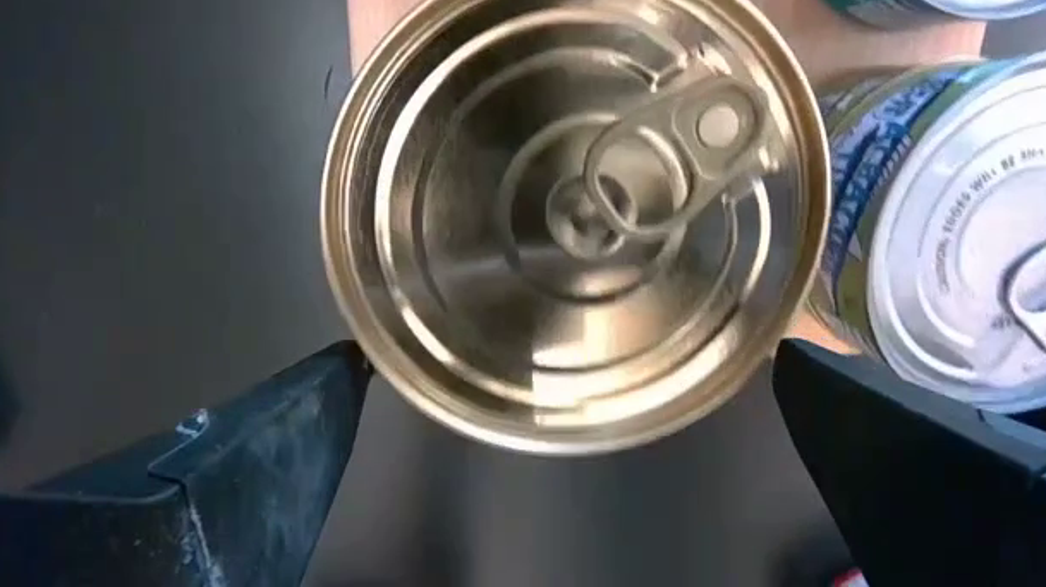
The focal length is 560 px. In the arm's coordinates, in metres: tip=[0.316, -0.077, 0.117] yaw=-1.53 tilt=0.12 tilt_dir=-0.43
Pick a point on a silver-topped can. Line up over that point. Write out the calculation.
Silver-topped can: at (990, 263)
Where the gripper would land: (582, 372)
Offset right in the picture ≈ 0.096 m
Offset up in the picture ≈ 0.018 m
Picture right, in the arm's axes = (cos(yaw), sin(yaw)) = (cos(-1.53), sin(-1.53)) = (0.041, -0.999)
Picture up, in the arm's axes = (-sin(yaw), cos(yaw)) = (0.999, 0.041)
Move = offset right · picture right + offset up · picture up = 0.096 · (0.041, -0.999) + 0.018 · (0.999, 0.041) = (0.022, -0.095) m
Goal = tip + move = (0.316, -0.077) + (0.022, -0.095) = (0.338, -0.172) m
Distance to move = √(0.022² + (-0.095)²) = 0.098 m
Lined up before moving (within 0.02 m)? 0.098 ≥ 0.02, so no
